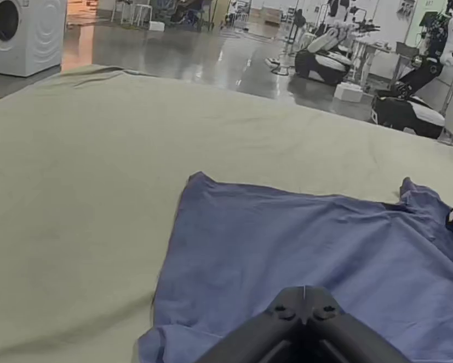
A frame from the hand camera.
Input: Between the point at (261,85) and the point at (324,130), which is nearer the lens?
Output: The point at (324,130).
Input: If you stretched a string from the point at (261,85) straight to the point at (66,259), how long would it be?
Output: 3162 mm.
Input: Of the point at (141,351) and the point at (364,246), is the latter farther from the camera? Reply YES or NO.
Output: YES.
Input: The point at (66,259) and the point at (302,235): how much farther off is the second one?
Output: 107 mm.
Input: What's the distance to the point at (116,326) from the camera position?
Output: 307 mm.
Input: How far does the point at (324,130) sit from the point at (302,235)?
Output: 567 mm.
